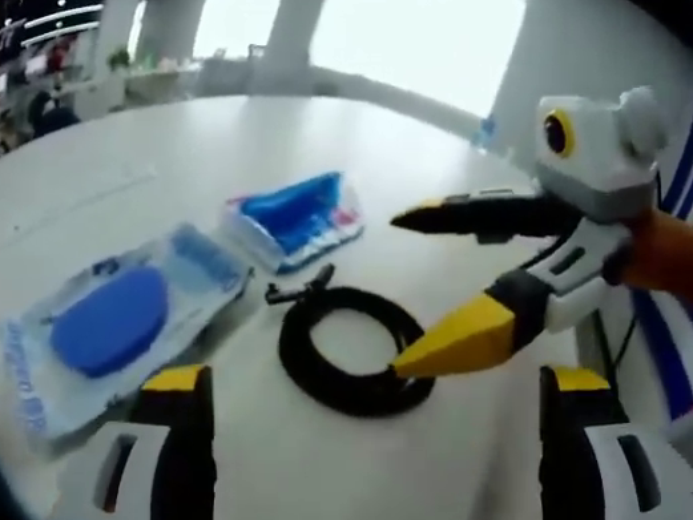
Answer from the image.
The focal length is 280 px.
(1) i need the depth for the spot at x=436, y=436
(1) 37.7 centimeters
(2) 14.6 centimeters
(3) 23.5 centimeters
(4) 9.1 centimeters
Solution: (2) 14.6 centimeters
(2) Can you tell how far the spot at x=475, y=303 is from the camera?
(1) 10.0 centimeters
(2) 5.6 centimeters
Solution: (1) 10.0 centimeters
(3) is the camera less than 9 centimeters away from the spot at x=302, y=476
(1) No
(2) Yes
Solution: (1) No
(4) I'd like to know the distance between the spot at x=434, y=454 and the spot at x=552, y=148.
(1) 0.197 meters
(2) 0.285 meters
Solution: (1) 0.197 meters
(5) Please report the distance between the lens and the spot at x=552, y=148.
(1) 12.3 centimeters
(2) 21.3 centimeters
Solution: (1) 12.3 centimeters
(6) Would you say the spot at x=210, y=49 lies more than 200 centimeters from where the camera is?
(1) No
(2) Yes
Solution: (2) Yes
